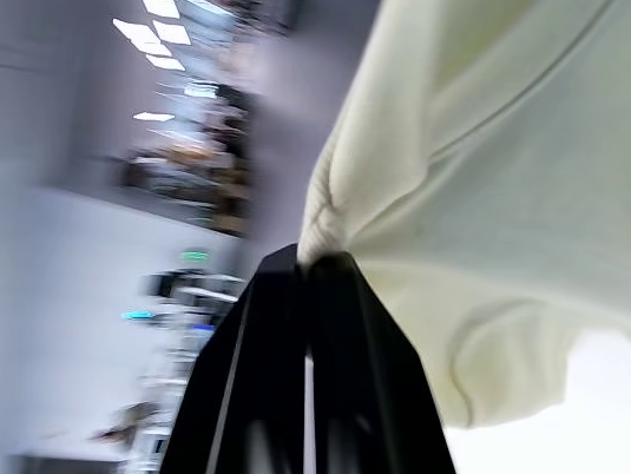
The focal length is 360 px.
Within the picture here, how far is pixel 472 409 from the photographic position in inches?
7.86

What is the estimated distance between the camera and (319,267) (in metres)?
0.080

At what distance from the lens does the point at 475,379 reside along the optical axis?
0.614 feet

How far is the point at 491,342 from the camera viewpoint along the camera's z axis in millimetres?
176

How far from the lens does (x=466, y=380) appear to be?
18.6cm
